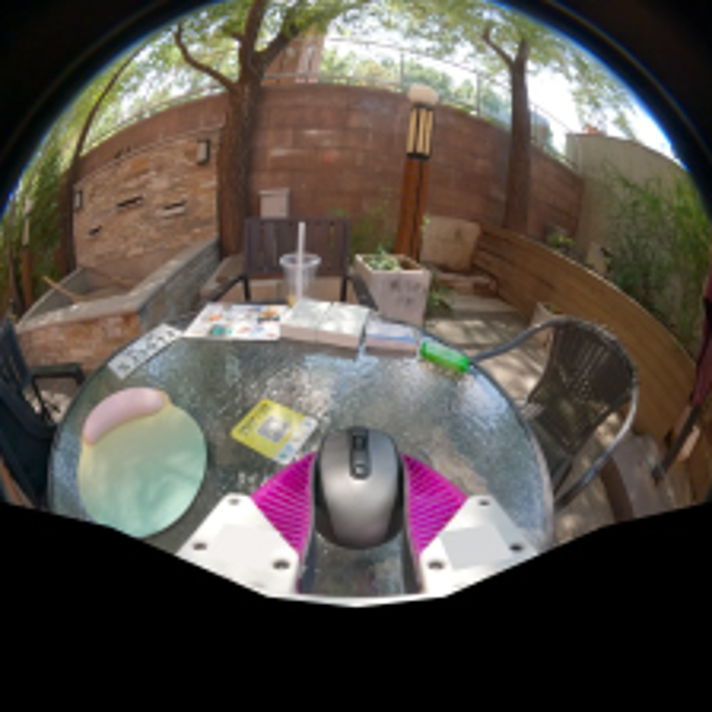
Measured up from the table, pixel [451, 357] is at 2 cm.
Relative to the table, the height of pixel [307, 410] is 0 cm.
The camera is 28 cm above the table.
